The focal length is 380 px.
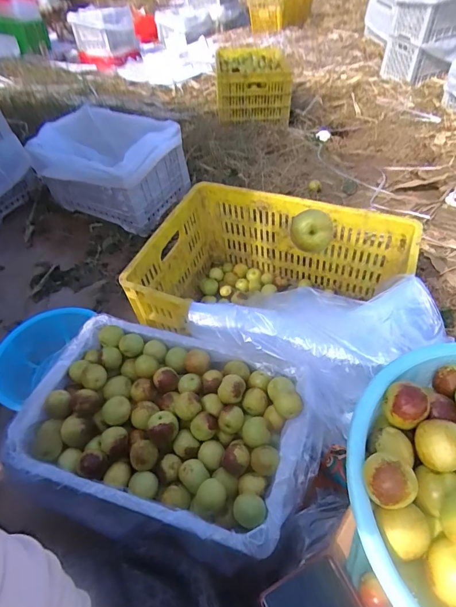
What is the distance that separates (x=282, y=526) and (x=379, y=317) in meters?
0.325

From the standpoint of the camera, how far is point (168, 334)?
27.68 inches

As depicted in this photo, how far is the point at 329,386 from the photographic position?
59.9 centimetres

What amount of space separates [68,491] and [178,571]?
0.302 metres

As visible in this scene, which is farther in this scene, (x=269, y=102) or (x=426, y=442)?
(x=269, y=102)

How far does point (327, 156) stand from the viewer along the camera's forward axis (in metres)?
1.550

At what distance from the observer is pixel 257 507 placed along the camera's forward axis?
19.27 inches

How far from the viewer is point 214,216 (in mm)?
1003

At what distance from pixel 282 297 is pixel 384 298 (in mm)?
173

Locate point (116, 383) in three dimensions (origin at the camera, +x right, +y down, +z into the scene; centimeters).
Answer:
(-19.0, 13.7, 65.3)

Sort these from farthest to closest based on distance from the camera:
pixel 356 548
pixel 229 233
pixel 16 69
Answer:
pixel 16 69
pixel 229 233
pixel 356 548

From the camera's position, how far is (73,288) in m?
1.118

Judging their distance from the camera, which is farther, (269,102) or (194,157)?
(269,102)

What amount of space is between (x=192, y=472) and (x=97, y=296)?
0.718 metres

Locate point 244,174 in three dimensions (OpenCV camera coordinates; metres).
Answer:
(0.061, -0.467, 1.385)

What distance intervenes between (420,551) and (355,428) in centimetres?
9.1

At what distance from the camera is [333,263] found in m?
0.949

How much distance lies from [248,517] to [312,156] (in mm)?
1415

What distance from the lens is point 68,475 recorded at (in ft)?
1.782

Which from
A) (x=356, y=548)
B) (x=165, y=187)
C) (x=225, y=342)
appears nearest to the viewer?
(x=356, y=548)

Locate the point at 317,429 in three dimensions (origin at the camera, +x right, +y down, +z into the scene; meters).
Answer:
(0.127, 0.179, 0.542)

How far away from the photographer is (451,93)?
2.037 meters
